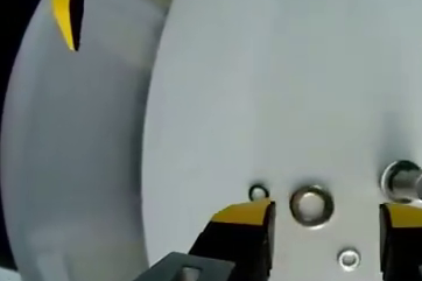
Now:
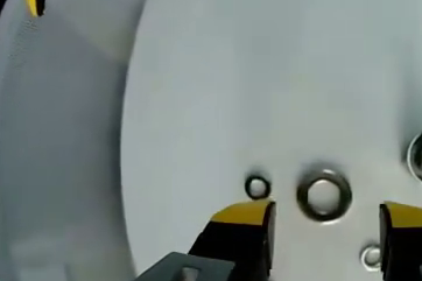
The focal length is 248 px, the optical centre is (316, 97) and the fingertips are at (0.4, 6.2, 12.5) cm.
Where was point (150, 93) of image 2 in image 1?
[171, 107]
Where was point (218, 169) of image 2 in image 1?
[224, 178]
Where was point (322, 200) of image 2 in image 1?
[309, 209]
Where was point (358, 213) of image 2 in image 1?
[338, 222]
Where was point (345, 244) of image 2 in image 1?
[326, 247]
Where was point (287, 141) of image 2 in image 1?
[284, 160]
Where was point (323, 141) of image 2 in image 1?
[314, 162]
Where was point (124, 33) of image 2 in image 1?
[145, 45]
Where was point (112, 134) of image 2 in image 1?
[134, 139]
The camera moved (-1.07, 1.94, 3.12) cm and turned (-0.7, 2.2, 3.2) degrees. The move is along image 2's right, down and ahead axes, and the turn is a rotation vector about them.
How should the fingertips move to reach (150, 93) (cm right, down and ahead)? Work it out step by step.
Same point in image 1: (171, 107)
Lens distortion: too large to triangulate
Estimated depth ≈ 17.1 cm
Right of the camera ≈ -13.6 cm
Down from the camera ≈ -0.3 cm
From the fingertips = (right, down, depth) − fingertips = (-13.6, -0.3, 17.1) − (0.4, 6.2, 12.5) = (-14.0, -6.5, 4.6) cm
If I closed now, would that point be between the fingertips? no
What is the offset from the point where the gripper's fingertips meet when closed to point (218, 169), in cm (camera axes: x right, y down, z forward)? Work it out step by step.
Same point in image 1: (224, 178)
Lens distortion: too large to triangulate
Estimated depth ≈ 15.3 cm
Right of the camera ≈ -6.6 cm
Down from the camera ≈ 4.9 cm
From the fingertips = (right, down, depth) − fingertips = (-6.6, 4.9, 15.3) − (0.4, 6.2, 12.5) = (-7.0, -1.3, 2.8) cm
If I closed now, would that point be between the fingertips? no
